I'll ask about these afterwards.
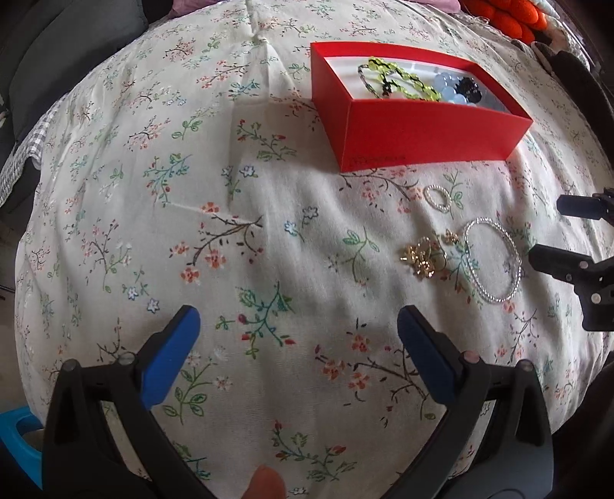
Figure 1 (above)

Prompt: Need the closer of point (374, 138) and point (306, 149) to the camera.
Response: Point (374, 138).

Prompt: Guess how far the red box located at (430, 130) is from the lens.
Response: 118 millimetres.

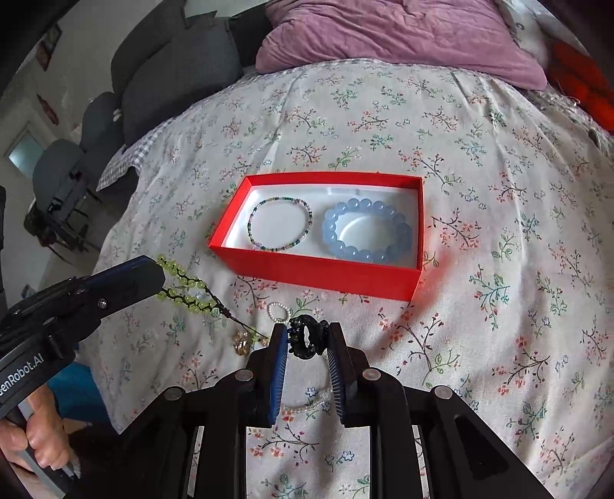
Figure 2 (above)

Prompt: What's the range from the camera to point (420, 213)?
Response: 162 millimetres.

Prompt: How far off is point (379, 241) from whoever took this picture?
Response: 177 millimetres.

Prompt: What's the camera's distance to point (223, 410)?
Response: 59 millimetres.

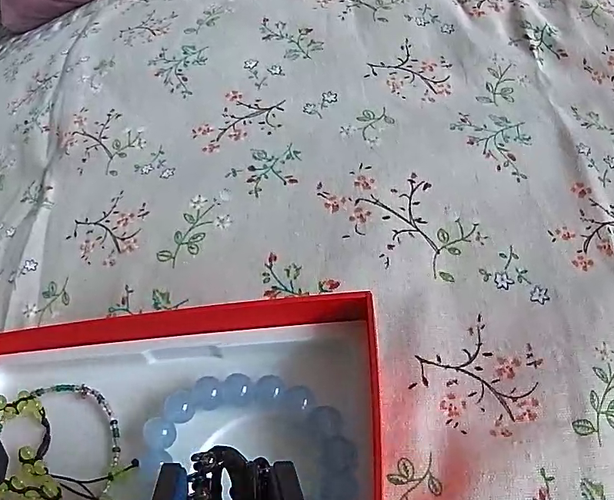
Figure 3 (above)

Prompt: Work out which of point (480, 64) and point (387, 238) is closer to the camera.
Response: Point (387, 238).

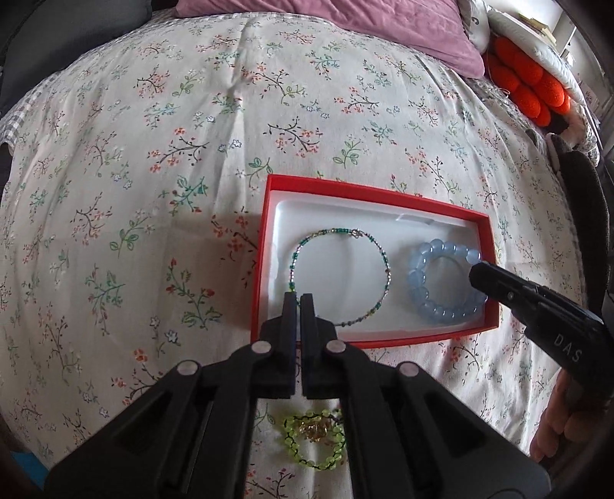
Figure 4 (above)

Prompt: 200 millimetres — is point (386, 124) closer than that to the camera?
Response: No.

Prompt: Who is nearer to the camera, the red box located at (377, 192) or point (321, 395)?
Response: Point (321, 395).

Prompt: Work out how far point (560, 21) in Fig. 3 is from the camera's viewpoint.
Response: 279 millimetres.

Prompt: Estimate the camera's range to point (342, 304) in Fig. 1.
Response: 120 millimetres.

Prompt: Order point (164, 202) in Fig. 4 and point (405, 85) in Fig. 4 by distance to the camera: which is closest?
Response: Point (164, 202) in Fig. 4.

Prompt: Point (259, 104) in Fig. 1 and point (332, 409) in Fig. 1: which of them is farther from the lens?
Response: Point (259, 104) in Fig. 1.

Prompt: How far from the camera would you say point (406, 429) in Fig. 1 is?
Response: 86 millimetres.

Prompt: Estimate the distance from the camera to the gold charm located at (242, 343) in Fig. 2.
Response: 212 millimetres.

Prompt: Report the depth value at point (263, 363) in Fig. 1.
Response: 110 millimetres.

